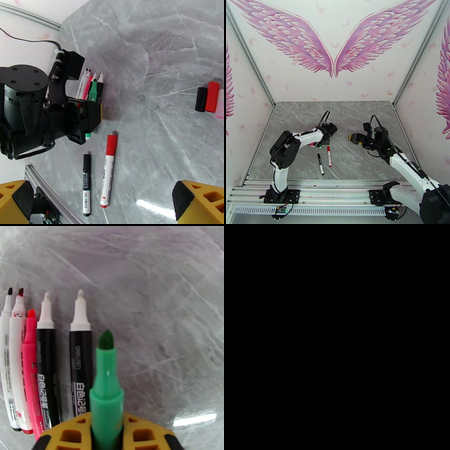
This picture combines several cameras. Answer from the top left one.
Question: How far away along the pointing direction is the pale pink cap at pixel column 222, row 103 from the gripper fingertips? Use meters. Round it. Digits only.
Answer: 0.09

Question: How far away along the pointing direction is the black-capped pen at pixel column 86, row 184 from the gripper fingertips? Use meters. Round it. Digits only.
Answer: 0.17

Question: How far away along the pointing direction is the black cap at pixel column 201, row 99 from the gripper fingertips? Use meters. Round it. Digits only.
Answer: 0.12

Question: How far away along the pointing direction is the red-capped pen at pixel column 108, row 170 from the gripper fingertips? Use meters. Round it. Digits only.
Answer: 0.15

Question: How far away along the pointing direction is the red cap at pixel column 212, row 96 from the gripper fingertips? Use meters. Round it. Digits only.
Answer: 0.11

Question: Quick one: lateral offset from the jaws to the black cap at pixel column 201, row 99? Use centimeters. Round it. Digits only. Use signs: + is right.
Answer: 13

